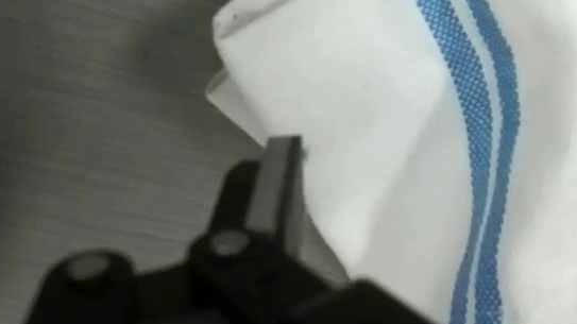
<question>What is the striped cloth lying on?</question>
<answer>A grey surface.</answer>
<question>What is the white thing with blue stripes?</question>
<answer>It is a cloth that looks like a kitchen towel.</answer>
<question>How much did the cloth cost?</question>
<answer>Can't tell from the photo.</answer>
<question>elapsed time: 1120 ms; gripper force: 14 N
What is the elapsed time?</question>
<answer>1120 ms</answer>
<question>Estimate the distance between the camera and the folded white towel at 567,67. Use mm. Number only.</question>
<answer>208</answer>
